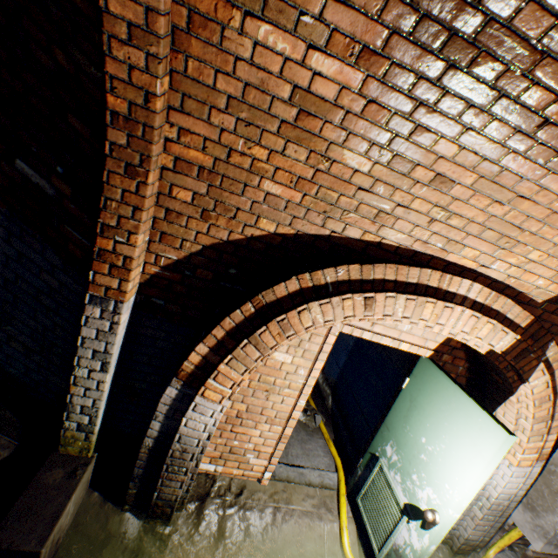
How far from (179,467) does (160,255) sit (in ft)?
6.05

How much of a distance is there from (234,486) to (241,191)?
3.15m

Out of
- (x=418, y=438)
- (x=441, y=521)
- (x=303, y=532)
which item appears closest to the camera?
(x=441, y=521)

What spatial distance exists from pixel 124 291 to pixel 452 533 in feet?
15.0

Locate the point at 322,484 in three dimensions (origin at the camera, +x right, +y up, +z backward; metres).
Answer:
(0.54, -2.59, -3.52)

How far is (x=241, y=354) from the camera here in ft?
7.08

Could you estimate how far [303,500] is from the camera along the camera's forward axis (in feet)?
10.7

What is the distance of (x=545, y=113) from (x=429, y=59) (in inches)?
26.2

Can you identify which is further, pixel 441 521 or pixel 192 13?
pixel 441 521

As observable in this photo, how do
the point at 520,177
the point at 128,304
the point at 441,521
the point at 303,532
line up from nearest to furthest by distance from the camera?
1. the point at 520,177
2. the point at 128,304
3. the point at 441,521
4. the point at 303,532

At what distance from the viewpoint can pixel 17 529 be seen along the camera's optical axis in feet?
6.19

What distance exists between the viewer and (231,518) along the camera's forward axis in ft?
9.30

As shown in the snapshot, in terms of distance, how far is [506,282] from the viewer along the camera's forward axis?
2367 mm

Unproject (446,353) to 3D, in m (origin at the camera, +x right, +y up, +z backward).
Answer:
(1.81, -0.81, -3.02)

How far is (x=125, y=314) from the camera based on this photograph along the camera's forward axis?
2137 mm

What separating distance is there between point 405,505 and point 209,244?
3.02m

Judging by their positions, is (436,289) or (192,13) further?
(436,289)

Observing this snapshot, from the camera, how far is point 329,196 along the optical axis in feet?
6.32

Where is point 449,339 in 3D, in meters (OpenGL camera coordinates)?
(1.81, -0.64, -2.96)

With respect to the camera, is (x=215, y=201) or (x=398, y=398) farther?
(x=398, y=398)

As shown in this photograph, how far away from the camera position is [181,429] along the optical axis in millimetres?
2309

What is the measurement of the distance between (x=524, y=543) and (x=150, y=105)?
6.48 m

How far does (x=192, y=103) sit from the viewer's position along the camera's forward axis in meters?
1.58
